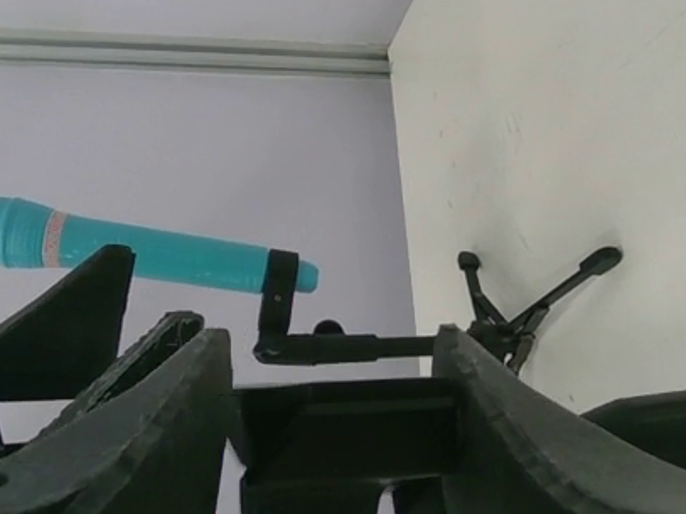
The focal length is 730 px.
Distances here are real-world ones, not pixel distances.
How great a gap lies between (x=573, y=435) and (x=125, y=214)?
2.474 feet

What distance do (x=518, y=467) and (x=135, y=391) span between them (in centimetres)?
5.5

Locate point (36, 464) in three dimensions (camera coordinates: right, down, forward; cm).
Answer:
(-3.4, 2.3, 7.9)

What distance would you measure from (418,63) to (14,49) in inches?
17.64

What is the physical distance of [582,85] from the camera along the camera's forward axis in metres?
0.448

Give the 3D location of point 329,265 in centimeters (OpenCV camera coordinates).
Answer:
(-1.5, 0.9, 82.3)

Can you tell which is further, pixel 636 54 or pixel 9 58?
pixel 9 58

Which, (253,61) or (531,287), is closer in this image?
(531,287)

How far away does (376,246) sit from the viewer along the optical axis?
0.842 meters

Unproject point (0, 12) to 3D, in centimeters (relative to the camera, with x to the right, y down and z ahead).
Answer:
(-36.6, -26.1, 77.0)

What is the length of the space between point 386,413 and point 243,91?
786 mm

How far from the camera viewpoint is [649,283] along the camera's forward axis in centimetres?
38.5

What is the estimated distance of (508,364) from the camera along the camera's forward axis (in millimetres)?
506

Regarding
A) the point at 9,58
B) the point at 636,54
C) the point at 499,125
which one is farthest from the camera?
the point at 9,58

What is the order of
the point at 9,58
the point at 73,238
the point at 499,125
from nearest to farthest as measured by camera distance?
the point at 73,238 → the point at 499,125 → the point at 9,58

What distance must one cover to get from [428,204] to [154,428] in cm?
64.7

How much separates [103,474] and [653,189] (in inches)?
14.39

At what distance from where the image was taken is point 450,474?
124mm

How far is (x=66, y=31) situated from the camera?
808 mm

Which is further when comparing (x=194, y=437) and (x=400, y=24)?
(x=400, y=24)

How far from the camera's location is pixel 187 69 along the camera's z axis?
85.7 cm

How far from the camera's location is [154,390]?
10.6 cm

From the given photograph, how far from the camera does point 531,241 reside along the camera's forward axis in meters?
0.514
